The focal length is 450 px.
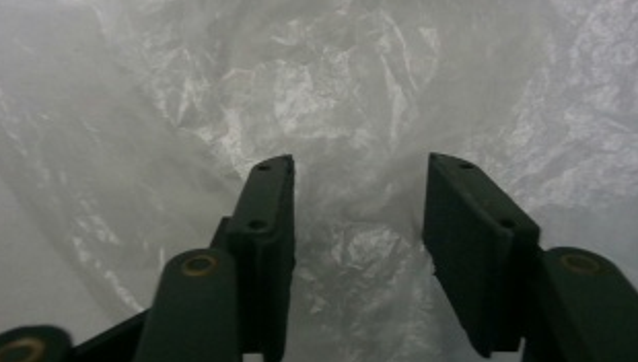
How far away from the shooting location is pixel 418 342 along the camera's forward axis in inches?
4.27

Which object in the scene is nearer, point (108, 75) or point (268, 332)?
point (268, 332)

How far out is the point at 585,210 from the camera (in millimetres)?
113

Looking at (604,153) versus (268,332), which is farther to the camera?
(604,153)

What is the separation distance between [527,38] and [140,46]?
0.357ft

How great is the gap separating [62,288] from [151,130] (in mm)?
47

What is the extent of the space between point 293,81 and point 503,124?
5.8 cm

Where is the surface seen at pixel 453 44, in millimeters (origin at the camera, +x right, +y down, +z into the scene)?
(37, -38, 121)

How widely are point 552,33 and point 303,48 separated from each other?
0.07m

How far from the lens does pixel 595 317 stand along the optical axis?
0.06m

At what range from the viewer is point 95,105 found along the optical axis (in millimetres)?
125

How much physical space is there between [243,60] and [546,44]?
84 millimetres

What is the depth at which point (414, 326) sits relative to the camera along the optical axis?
0.343ft

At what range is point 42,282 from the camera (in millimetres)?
118

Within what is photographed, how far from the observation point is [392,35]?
12.3 cm

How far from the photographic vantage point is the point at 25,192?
0.400 ft

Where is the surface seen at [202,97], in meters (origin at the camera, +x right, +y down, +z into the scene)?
(-0.033, -0.024, 0.125)

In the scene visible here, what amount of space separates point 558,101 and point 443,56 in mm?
33

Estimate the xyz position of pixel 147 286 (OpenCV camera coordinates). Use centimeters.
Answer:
(-4.4, 2.7, 11.6)

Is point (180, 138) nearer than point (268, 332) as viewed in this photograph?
No

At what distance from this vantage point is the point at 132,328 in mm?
67

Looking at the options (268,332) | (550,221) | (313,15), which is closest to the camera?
(268,332)

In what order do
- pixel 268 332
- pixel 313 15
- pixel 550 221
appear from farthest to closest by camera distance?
1. pixel 313 15
2. pixel 550 221
3. pixel 268 332
